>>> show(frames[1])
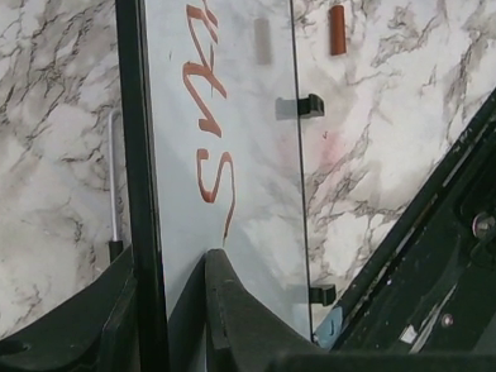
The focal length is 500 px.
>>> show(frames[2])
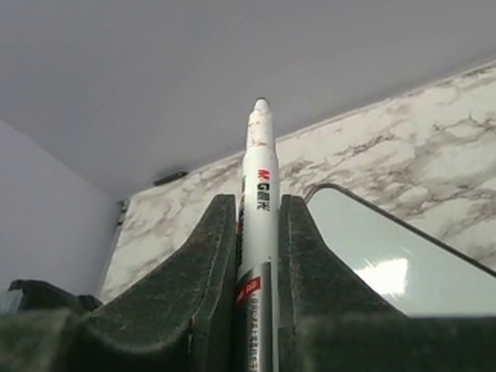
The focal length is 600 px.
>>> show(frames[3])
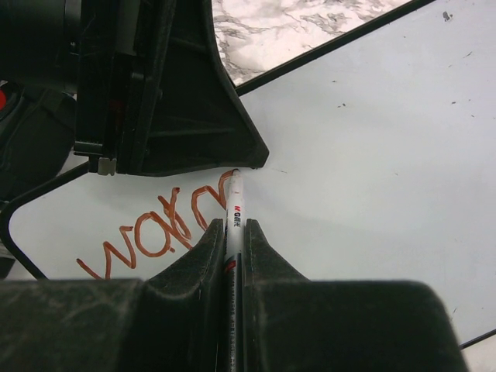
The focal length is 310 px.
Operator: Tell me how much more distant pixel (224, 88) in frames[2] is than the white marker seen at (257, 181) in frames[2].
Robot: Relative to the camera, pixel (224, 88) in frames[2] is deeper than the white marker seen at (257, 181) in frames[2] by 82.3 cm.
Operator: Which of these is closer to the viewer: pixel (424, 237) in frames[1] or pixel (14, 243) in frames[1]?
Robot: Depth-wise, of pixel (424, 237) in frames[1] and pixel (14, 243) in frames[1], the nearer is pixel (14, 243) in frames[1].
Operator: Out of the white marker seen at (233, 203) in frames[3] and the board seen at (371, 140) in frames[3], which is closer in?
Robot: Of the white marker seen at (233, 203) in frames[3] and the board seen at (371, 140) in frames[3], the camera is closer to the white marker.
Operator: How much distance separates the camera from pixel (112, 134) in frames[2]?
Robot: The camera's distance to pixel (112, 134) in frames[2] comes out to 111.1 cm.
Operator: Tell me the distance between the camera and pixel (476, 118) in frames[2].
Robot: Seen from the camera, pixel (476, 118) in frames[2] lies at a depth of 79.7 cm.
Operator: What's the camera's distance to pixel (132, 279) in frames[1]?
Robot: The scene depth at pixel (132, 279) in frames[1] is 10.9 cm.
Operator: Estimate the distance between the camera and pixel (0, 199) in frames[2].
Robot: From where the picture was taken, pixel (0, 199) in frames[2] is about 107.1 cm away.
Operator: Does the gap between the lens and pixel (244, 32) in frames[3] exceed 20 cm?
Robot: Yes.
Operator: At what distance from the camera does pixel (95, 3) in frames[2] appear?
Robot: The camera sees pixel (95, 3) in frames[2] at a depth of 87.1 cm.
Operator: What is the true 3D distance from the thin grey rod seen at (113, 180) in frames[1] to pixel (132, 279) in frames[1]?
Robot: The distance separating the thin grey rod seen at (113, 180) in frames[1] and pixel (132, 279) in frames[1] is roughly 24.7 cm.
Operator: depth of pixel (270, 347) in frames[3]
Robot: The camera is separated from pixel (270, 347) in frames[3] by 3.1 cm.
